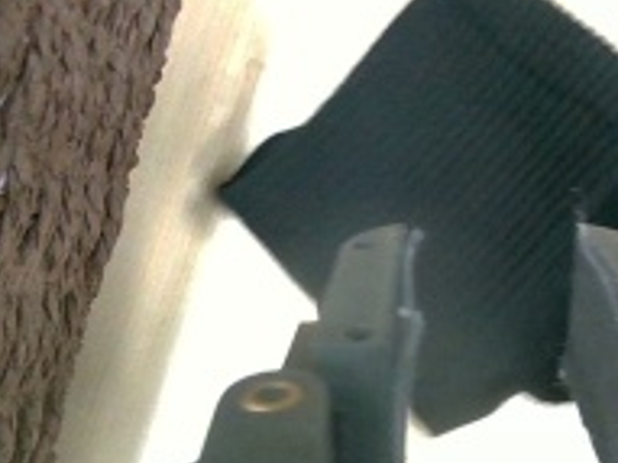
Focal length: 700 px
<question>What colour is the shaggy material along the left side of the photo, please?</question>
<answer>The shaggy material on the left is brown.</answer>
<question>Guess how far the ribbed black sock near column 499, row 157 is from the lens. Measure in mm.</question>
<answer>Around 181mm</answer>
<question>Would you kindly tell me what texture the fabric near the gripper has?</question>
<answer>It has a ribbed texture with fine parallel lines.</answer>
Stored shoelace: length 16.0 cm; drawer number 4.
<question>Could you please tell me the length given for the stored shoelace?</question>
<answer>The stored shoelace's length is given as 16.0 cm.</answer>
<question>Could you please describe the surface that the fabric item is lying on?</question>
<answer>It is lying on a pale, brightly lit surface that looks white and light tan.</answer>
